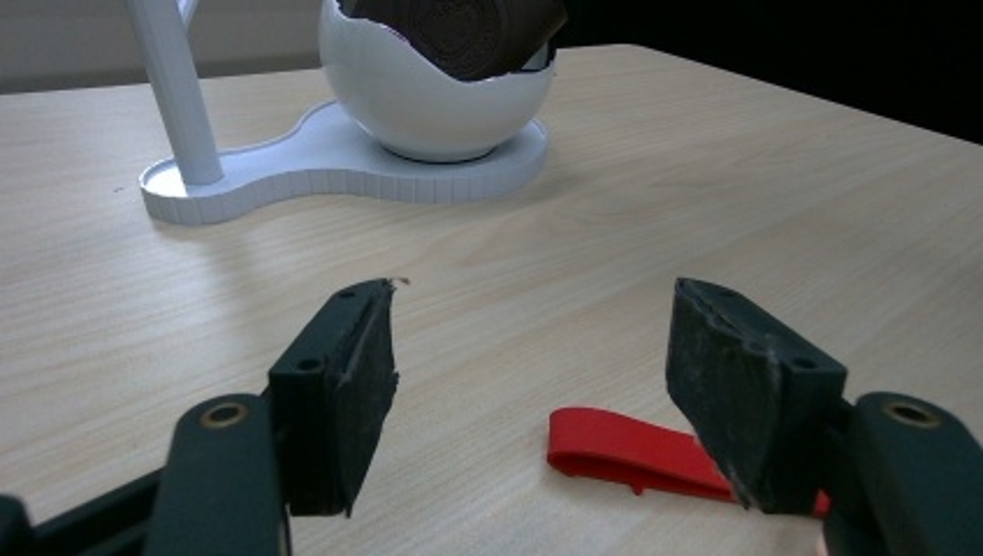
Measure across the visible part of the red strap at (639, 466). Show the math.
Physical size ≈ 2.1 cm
Edge pixels: (633, 491), (651, 424)
Apparent size = √((651 - 633)² + (491 - 424)²) = 69 px
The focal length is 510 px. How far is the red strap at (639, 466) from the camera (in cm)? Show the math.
Depth = focal length · physical size / apparent size = 510 · 2.1 / 69 = 15.5 cm
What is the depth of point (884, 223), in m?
0.314
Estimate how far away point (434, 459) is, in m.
0.154
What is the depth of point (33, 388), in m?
0.163
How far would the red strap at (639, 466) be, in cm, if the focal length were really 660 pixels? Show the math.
Depth = focal length · physical size / apparent size = 660 · 2.1 / 69 = 20.1 cm
